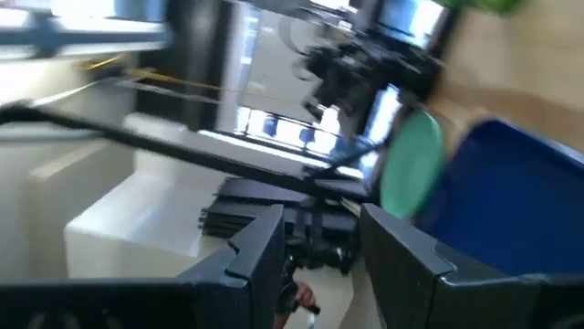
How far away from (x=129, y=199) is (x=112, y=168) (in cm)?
43.0

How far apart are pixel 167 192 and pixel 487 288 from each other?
3204 millimetres

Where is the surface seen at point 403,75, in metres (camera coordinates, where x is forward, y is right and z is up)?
(0.722, 0.261, 0.220)

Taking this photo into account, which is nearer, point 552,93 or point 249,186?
point 552,93

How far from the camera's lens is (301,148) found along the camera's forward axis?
352.6 cm

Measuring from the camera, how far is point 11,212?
2242mm

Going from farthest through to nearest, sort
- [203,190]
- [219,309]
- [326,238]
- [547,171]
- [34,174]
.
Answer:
[203,190]
[34,174]
[326,238]
[547,171]
[219,309]

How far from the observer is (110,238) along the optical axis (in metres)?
2.403

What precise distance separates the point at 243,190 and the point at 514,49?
8.252 ft

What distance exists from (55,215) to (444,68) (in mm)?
3128

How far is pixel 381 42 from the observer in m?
0.840

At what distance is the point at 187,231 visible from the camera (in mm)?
2563

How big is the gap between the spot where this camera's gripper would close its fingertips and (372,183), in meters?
0.778

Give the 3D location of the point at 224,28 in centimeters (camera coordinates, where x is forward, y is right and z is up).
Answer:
(311.1, -76.3, 144.0)

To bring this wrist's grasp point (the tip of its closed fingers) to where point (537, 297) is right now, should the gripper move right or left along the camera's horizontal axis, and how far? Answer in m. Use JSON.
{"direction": "right", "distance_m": 0.021}

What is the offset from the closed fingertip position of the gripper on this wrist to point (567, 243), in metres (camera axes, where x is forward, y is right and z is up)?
(0.198, 0.272, -0.063)

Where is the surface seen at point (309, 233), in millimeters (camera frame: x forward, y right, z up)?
(904, 39, -208)

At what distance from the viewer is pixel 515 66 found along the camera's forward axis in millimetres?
447

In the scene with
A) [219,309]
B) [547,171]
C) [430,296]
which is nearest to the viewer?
[219,309]

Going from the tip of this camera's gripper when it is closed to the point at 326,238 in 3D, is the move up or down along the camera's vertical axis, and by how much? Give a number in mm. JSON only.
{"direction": "down", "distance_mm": 202}

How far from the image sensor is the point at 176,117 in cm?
354.8

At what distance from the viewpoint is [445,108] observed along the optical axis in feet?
2.040

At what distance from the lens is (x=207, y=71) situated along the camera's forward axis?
3.308 m

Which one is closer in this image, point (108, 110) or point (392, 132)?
point (392, 132)

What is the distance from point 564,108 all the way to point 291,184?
0.579 m

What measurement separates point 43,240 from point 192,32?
2.414 meters
